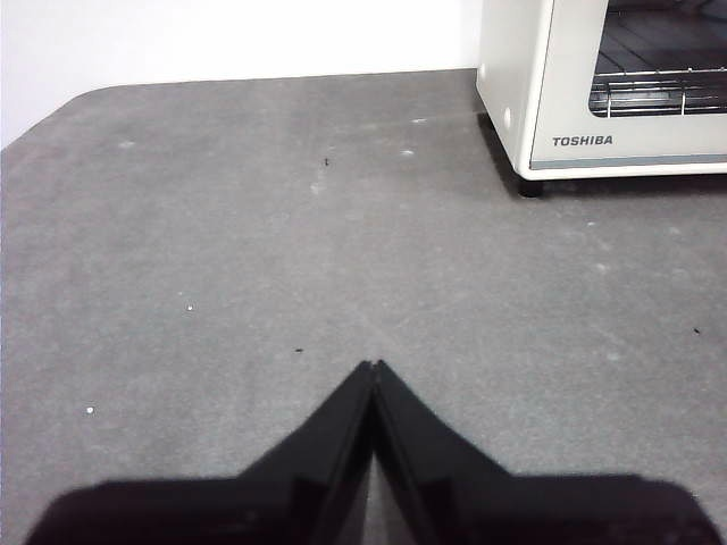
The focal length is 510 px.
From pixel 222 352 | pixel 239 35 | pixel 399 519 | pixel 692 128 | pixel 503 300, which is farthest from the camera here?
pixel 239 35

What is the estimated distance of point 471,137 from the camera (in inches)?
19.73

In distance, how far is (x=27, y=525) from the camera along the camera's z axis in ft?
0.681

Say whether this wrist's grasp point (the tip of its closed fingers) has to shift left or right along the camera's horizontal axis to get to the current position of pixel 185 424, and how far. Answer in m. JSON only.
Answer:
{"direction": "left", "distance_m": 0.088}

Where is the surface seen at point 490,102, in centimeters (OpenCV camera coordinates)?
(11.0, -15.9, 48.1)

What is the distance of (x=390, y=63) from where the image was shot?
671 millimetres

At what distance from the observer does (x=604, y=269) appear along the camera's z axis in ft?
1.076

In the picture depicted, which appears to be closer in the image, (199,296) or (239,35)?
(199,296)

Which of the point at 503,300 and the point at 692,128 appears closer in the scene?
the point at 503,300

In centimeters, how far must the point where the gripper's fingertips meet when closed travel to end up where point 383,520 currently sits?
10.0

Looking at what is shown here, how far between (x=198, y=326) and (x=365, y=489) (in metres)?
0.216

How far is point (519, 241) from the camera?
0.358 meters

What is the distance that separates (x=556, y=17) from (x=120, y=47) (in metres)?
0.559

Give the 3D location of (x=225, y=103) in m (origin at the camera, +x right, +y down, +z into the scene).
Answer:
(-0.172, -0.199, 0.606)

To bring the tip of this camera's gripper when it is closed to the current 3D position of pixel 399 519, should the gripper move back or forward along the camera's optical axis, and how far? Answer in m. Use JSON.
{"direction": "back", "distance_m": 0.041}

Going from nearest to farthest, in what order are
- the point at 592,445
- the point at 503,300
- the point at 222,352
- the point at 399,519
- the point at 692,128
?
the point at 399,519, the point at 592,445, the point at 222,352, the point at 503,300, the point at 692,128

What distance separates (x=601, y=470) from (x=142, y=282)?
0.926ft

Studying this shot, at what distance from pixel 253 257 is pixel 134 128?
0.299 m

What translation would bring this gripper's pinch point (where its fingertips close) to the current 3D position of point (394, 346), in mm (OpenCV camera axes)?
(12, 13, 148)

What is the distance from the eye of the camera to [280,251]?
358 millimetres

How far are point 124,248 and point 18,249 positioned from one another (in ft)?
0.256

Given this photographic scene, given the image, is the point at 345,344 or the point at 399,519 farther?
the point at 345,344

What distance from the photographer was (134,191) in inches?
17.18

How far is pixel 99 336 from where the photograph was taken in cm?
29.5

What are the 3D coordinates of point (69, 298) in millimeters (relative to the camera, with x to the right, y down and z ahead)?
(-189, 15, 325)

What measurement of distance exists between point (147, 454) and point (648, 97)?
0.362 metres

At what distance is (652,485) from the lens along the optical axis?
0.183ft
